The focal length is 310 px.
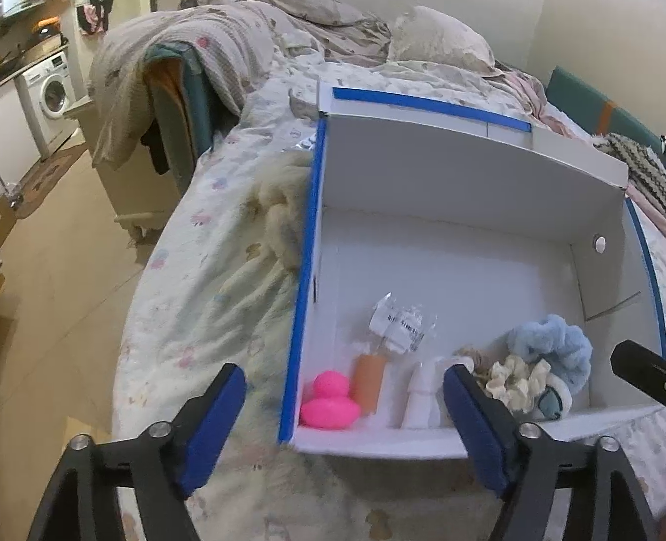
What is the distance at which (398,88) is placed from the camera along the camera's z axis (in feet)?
2.351

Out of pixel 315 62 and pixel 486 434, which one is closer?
pixel 486 434

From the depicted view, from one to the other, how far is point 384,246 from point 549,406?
8.93 inches

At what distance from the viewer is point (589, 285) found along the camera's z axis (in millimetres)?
278

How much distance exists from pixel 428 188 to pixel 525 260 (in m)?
0.151

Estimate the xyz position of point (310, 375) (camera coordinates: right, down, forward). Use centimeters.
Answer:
(-2.0, 8.9, 25.1)

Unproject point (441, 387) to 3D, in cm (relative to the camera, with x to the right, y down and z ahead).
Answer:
(9.5, 10.2, 24.4)

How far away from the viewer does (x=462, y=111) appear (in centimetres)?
41.3

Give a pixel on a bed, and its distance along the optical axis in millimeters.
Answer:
(208, 303), 291 millimeters

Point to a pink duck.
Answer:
(328, 402)

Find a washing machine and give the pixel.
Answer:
(56, 88)

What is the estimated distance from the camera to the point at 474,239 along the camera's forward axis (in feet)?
1.039

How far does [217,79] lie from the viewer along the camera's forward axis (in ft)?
1.368

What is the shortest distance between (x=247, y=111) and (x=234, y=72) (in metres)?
0.081

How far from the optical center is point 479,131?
0.416m

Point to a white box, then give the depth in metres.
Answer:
[447, 183], 0.270 metres

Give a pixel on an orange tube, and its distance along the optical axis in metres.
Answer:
(370, 384), 0.246 metres

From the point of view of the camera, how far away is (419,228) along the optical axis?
0.320 m

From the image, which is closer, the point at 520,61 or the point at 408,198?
the point at 408,198

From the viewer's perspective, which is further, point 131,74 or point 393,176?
point 131,74

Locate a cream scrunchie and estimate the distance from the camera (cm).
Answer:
(522, 384), 20.7 cm

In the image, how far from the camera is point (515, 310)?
0.927 ft

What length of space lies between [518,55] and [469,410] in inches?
81.50
